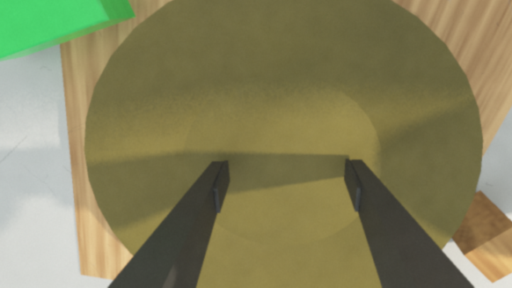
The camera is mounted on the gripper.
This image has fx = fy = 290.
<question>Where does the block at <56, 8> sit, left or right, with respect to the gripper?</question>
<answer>left</answer>
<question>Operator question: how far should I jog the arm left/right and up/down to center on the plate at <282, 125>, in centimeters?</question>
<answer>left by 0.2, then up by 2.2</answer>
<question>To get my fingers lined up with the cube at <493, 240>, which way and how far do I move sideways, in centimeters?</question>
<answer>right by 9.7</answer>
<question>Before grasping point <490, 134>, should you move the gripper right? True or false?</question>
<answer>True.</answer>
